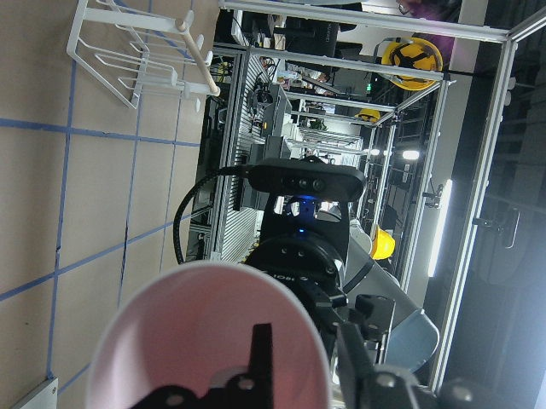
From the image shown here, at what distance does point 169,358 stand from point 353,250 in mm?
252

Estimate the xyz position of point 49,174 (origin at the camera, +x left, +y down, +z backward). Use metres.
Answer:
(0.347, -0.045, -0.600)

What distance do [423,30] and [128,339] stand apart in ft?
3.726

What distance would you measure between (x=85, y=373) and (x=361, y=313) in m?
0.793

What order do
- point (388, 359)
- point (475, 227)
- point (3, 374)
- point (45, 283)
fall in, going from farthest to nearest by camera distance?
point (475, 227) → point (45, 283) → point (3, 374) → point (388, 359)

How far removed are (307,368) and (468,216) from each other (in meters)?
1.162

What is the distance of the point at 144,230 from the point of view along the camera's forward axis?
991mm

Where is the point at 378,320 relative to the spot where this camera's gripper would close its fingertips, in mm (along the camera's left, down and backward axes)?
(-44, 6, -56)

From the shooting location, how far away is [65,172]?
2.099 ft

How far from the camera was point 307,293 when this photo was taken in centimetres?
22.5

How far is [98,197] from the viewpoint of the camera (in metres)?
0.754

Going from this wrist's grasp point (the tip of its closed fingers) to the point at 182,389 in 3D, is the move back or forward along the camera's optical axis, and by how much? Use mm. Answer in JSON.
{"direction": "back", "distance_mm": 52}

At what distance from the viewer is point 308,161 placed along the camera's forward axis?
291 mm

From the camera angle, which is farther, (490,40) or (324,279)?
(490,40)

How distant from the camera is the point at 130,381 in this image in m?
0.164

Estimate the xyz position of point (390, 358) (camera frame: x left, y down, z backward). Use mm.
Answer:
(-109, 149, -379)

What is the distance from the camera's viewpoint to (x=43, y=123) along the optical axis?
56.9 centimetres

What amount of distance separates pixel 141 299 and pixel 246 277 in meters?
0.045

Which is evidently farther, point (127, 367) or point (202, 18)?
point (202, 18)

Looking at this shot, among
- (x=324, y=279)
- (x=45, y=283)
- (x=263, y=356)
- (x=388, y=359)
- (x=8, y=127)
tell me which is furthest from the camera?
(x=45, y=283)

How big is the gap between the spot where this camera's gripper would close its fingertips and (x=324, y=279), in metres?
0.107

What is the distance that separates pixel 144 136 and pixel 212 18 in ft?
1.686

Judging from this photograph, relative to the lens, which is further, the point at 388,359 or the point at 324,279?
the point at 388,359

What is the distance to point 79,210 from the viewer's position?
0.699 meters

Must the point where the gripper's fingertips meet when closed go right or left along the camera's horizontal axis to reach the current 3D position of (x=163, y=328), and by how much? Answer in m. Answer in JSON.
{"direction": "left", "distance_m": 0.062}

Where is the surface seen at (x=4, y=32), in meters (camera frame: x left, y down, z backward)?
(0.330, -0.208, -0.475)

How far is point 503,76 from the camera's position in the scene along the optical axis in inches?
42.95
